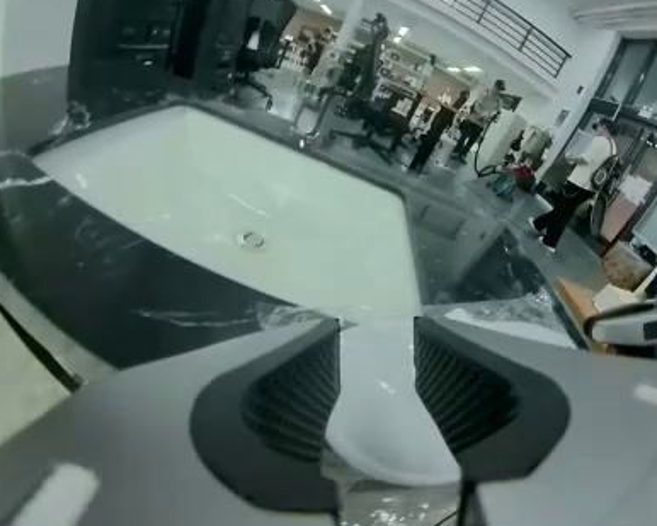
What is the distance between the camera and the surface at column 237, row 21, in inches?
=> 52.4in.
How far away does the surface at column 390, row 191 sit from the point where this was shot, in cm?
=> 42.4cm.
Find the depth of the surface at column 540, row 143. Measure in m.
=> 3.957m.
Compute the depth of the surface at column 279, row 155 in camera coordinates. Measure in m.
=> 0.395m.
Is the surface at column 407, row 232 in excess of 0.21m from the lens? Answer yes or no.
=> Yes.
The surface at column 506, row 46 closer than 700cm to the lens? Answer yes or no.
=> Yes.
